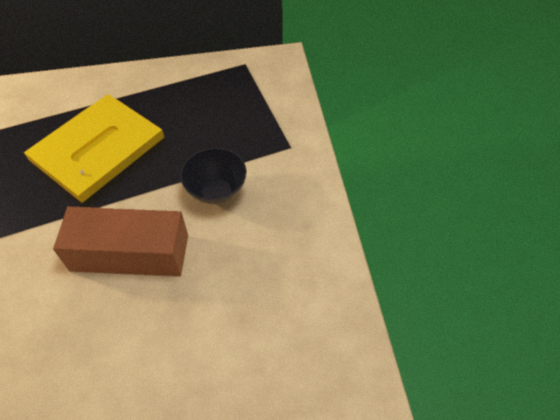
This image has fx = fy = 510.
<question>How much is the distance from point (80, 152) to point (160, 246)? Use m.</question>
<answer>0.27</answer>
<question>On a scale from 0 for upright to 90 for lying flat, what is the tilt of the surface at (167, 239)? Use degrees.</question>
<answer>90</answer>
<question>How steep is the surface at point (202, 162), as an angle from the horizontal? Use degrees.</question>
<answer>64</answer>
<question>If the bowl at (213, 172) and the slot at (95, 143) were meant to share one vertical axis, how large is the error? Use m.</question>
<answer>0.22</answer>
